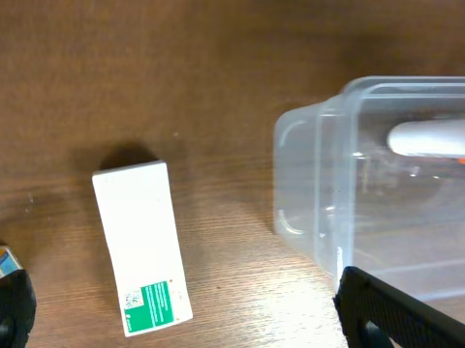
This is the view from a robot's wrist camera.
fingers to the container seen at 388,213 forward along the approach axis (cm) = 18
the white bottle left/right from fingers (cm) = right by 19
end effector to the white bottle axial (cm) = 16
